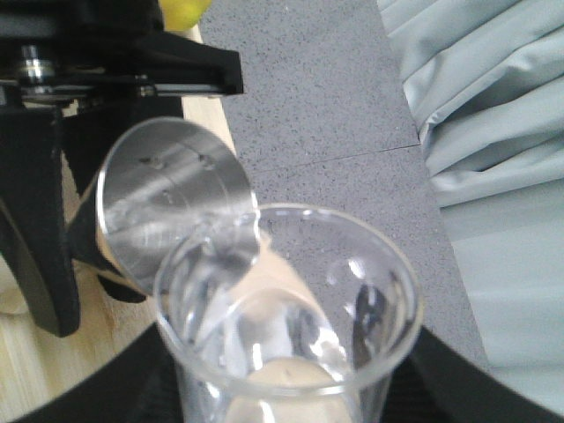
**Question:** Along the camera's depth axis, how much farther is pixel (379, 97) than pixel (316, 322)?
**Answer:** I'd say 38.5 cm.

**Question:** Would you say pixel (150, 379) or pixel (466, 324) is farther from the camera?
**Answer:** That would be pixel (466, 324).

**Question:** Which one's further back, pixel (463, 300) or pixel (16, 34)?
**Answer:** Pixel (463, 300) is further away.

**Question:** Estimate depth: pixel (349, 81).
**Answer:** The depth is 47.2 cm.

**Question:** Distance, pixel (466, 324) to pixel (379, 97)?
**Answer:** My estimate is 29.5 cm.

